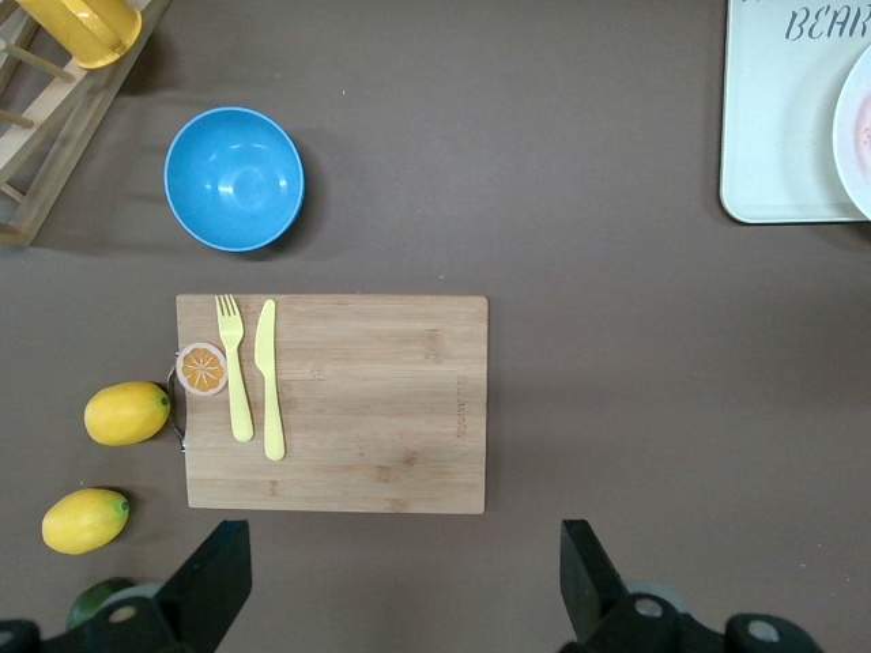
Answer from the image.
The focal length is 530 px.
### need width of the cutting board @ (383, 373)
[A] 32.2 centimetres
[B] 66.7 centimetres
A

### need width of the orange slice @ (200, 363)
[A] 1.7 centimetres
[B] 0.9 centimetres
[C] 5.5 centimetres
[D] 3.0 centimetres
C

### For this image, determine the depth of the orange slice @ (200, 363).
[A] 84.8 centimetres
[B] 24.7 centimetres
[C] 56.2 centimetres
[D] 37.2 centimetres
C

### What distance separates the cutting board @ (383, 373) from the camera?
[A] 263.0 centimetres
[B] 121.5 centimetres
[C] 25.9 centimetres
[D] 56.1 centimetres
D

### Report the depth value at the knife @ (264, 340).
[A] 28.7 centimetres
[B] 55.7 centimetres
B

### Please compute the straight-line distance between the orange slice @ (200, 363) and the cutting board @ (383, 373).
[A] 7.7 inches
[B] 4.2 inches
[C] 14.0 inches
A

